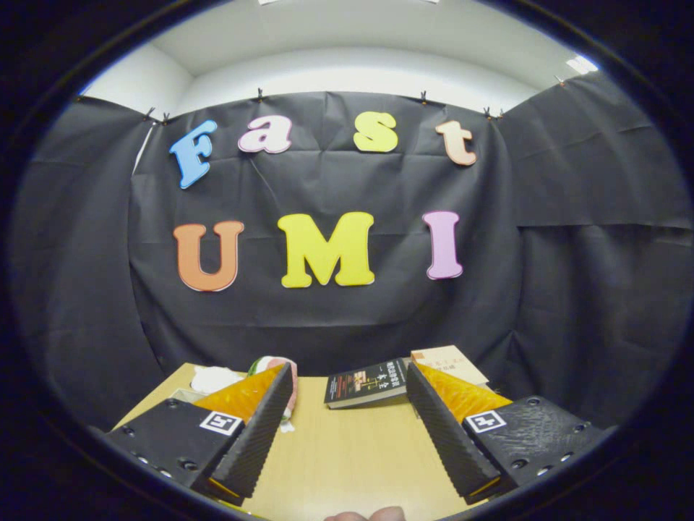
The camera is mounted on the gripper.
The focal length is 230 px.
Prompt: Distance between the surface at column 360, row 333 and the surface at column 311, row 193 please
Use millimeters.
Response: ~644 millimeters

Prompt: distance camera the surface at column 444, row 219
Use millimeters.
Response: ~882 millimeters

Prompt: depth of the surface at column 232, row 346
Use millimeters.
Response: ~828 millimeters

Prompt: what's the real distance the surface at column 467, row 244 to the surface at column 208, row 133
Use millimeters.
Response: ~1334 millimeters

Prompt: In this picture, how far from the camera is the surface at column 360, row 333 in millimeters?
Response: ~868 millimeters

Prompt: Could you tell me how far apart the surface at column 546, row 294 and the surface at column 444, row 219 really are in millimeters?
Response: ~617 millimeters

